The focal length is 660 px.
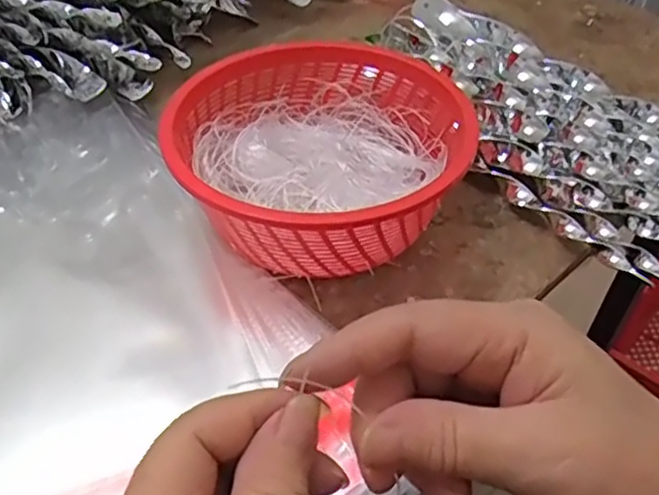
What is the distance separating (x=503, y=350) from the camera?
20.3cm

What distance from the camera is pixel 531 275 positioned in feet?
1.330

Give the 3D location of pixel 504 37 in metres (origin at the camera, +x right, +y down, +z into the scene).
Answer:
(0.144, -0.173, 0.543)

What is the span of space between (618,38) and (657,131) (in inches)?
7.37

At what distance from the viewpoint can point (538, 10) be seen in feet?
2.163

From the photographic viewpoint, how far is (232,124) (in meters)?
0.449

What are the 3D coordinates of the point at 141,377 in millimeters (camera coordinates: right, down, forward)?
(-97, 68, 342)

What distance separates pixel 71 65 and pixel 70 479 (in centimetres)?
34.1

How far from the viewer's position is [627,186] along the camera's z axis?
0.426m

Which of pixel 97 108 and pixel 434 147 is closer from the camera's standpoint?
pixel 434 147

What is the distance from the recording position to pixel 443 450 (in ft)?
0.642

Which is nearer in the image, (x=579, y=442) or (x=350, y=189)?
(x=579, y=442)

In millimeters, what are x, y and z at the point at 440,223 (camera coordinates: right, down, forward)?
(74, -16, 438)

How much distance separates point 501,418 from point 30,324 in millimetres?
267

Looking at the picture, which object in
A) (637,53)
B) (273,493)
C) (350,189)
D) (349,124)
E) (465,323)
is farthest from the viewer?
(637,53)

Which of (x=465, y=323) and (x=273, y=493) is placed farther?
(x=465, y=323)

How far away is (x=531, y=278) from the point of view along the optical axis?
404 millimetres

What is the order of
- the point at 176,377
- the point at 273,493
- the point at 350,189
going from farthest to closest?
the point at 350,189
the point at 176,377
the point at 273,493

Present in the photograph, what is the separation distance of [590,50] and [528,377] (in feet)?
1.598

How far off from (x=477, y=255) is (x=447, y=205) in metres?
0.047

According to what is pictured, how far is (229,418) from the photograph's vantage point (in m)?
0.195

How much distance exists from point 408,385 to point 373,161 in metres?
0.254

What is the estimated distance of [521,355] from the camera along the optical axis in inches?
8.00
